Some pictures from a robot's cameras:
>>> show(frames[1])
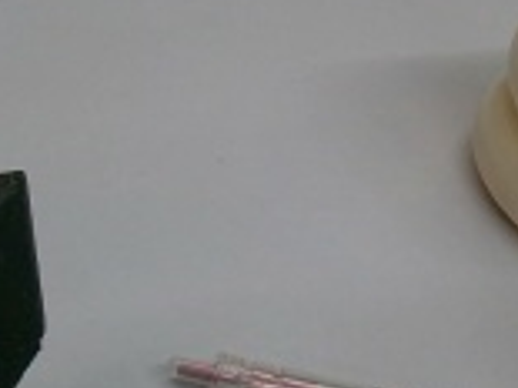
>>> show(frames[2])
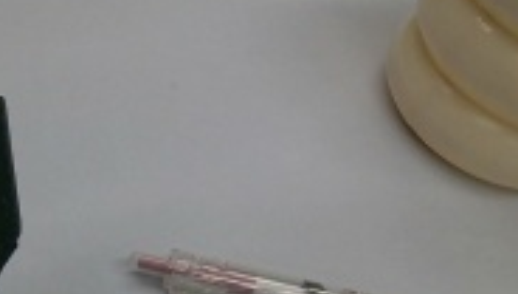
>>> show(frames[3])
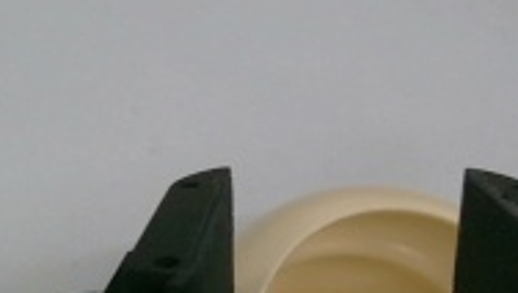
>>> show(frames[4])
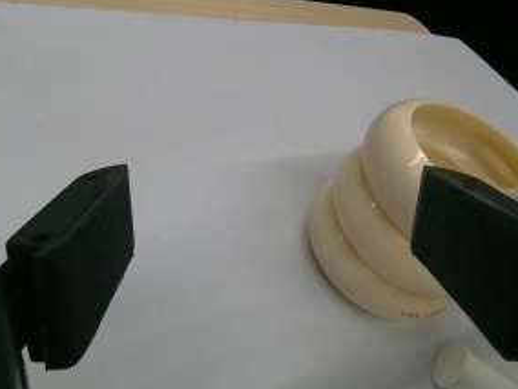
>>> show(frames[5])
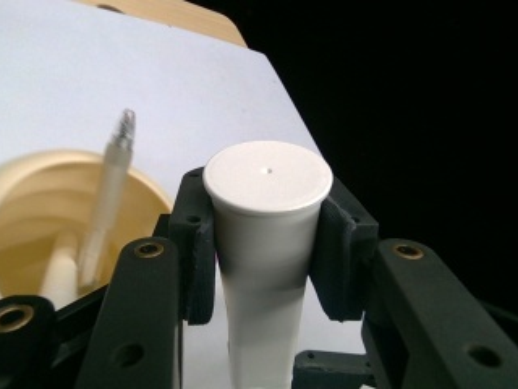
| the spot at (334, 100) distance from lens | 88.5 centimetres |
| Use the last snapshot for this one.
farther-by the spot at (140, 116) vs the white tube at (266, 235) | 23.3 centimetres |
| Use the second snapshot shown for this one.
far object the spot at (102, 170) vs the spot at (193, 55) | the spot at (193, 55) |
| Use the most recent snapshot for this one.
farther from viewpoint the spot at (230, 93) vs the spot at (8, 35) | the spot at (230, 93) |
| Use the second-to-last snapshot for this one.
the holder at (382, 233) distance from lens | 20.0 centimetres |
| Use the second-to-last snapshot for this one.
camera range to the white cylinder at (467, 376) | 21.3 centimetres |
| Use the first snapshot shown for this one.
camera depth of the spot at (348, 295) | 22.3 centimetres |
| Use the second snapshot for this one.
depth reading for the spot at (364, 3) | 32.4 centimetres |
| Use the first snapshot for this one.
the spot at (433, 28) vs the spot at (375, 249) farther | the spot at (433, 28) |
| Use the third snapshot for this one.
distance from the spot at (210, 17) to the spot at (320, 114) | 7.4 centimetres |
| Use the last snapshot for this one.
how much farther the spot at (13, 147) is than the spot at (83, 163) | 7.7 centimetres |
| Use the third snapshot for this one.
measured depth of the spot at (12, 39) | 26.9 centimetres |
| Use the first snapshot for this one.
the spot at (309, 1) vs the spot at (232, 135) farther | the spot at (309, 1) |
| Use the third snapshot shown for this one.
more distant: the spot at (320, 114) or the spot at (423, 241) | the spot at (320, 114) |
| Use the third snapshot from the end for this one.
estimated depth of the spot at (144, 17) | 29.5 centimetres |
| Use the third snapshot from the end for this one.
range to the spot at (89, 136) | 25.0 centimetres |
